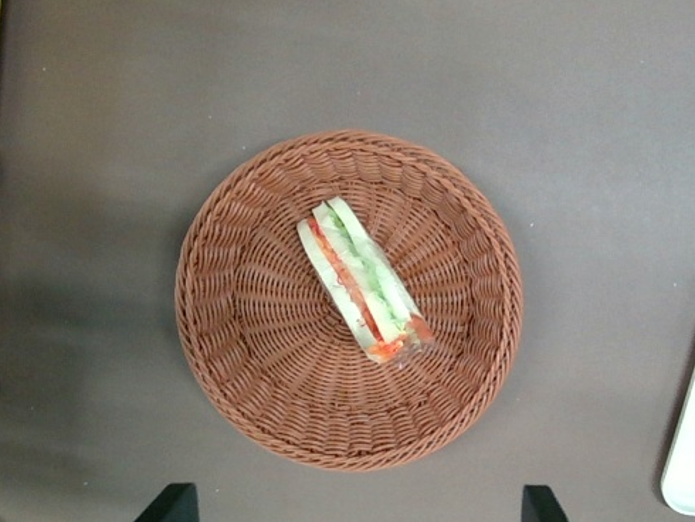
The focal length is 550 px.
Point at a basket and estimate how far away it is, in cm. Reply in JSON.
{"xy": [219, 352], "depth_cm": 49.8}
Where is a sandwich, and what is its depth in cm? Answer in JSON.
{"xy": [363, 282], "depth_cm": 41.8}
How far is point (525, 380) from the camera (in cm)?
53.9
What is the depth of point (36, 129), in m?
0.487
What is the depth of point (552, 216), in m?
0.504
